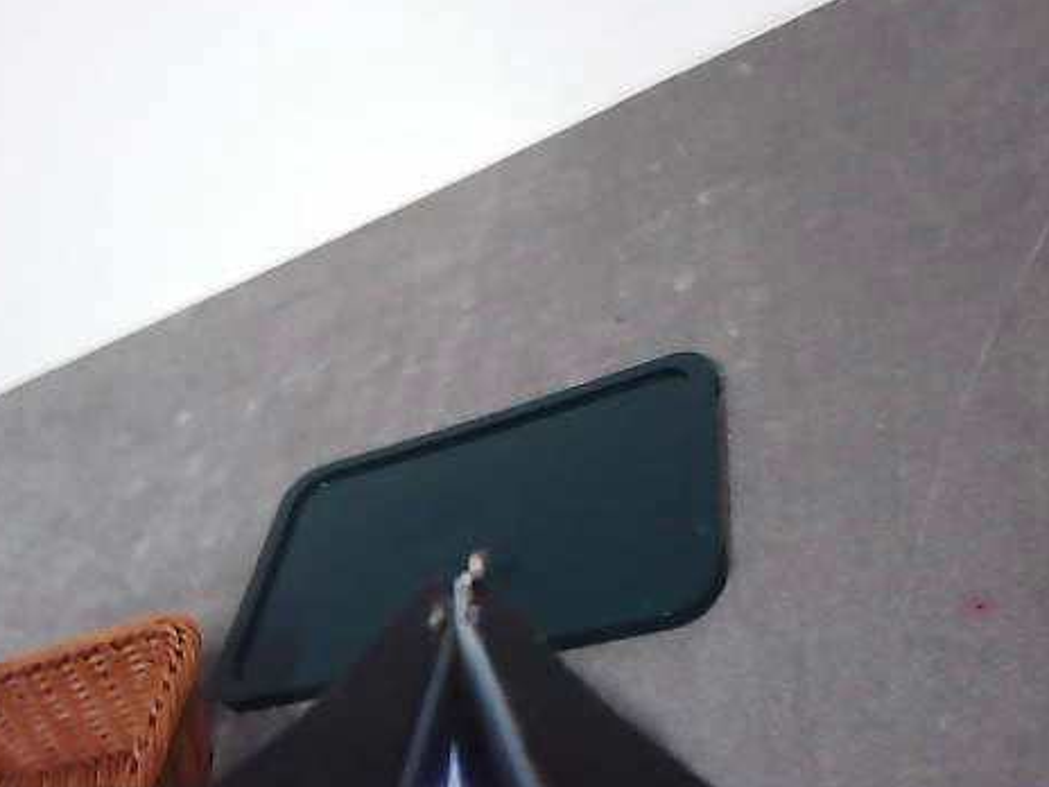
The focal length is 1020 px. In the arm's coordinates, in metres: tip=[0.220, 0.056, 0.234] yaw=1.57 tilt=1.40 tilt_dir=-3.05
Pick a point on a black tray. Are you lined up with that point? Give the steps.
Black tray: at (586, 487)
Where the gripper would land if lowered vertically: below the picture
Gap right in the picture ~ -0.034 m
Gap up in the picture ~ 0.285 m
Picture right, in the arm's axes = (cos(yaw), sin(yaw)) = (cos(1.57), sin(1.57)) = (0.001, 1.000)
Picture up, in the arm's axes = (-sin(yaw), cos(yaw)) = (-1.000, 0.001)
Move = gap right * picture right + gap up * picture up = -0.034 * (0.001, 1.000) + 0.285 * (-1.000, 0.001) = (-0.285, -0.034) m
Goal = tip + move = (0.220, 0.056) + (-0.285, -0.034) = (-0.065, 0.022) m
Distance to move = sqrt((-0.285)**2 + (-0.034)**2) = 0.287 m
Lined up (within 0.02 m)? 0.287 >= 0.02, so no
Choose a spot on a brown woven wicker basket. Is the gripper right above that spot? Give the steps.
Brown woven wicker basket: at (100, 713)
Where the gripper would land if lowered vertically: below the picture
Gap right in the picture ~ -0.299 m
Gap up in the picture ~ 0.252 m
Picture right, in the arm's axes = (cos(yaw), sin(yaw)) = (cos(1.57), sin(1.57)) = (0.001, 1.000)
Picture up, in the arm's axes = (-sin(yaw), cos(yaw)) = (-1.000, 0.001)
Move = gap right * picture right + gap up * picture up = -0.299 * (0.001, 1.000) + 0.252 * (-1.000, 0.001) = (-0.252, -0.299) m
Goal = tip + move = (0.220, 0.056) + (-0.252, -0.299) = (-0.032, -0.243) m
Distance to move = sqrt((-0.252)**2 + (-0.299)**2) = 0.391 m
Lined up (within 0.02 m)? 0.391 >= 0.02, so no
